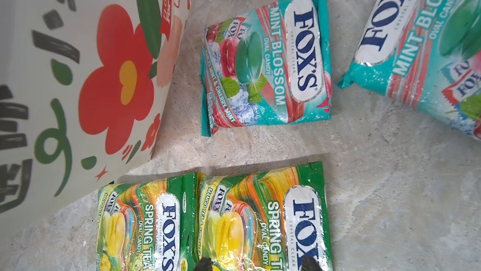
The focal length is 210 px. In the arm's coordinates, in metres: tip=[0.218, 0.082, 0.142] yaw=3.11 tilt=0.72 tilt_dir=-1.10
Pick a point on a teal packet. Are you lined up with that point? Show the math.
Teal packet: pixel (265, 57)
Going straight down, the gripper lands at: (300, 224)
Error right in the picture ≈ -0.027 m
Error up in the picture ≈ 0.154 m
Picture right, in the arm's axes = (cos(yaw), sin(yaw)) = (cos(3.11), sin(3.11)) = (-1.000, 0.032)
Picture up, in the arm's axes = (-sin(yaw), cos(yaw)) = (-0.032, -1.000)
Move = error right · picture right + error up · picture up = -0.027 · (-1.000, 0.032) + 0.154 · (-0.032, -1.000) = (0.022, -0.155) m
Goal = tip + move = (0.218, 0.082) + (0.022, -0.155) = (0.240, -0.073) m
Length of the move = √(0.022² + (-0.155)²) = 0.157 m
Lined up (within 0.02 m)? 0.157 ≥ 0.02, so no
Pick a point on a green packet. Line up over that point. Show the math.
Green packet: pixel (146, 214)
Going straight down, the gripper lands at: (300, 224)
Error right in the picture ≈ -0.192 m
Error up in the picture ≈ 0.001 m
Picture right, in the arm's axes = (cos(yaw), sin(yaw)) = (cos(3.11), sin(3.11)) = (-1.000, 0.032)
Picture up, in the arm's axes = (-sin(yaw), cos(yaw)) = (-0.032, -1.000)
Move = error right · picture right + error up · picture up = -0.192 · (-1.000, 0.032) + 0.001 · (-0.032, -1.000) = (0.192, -0.007) m
Goal = tip + move = (0.218, 0.082) + (0.192, -0.007) = (0.410, 0.075) m
Length of the move = √(0.192² + (-0.007)²) = 0.192 m
Lined up before moving (within 0.02 m)? 0.192 ≥ 0.02, so no
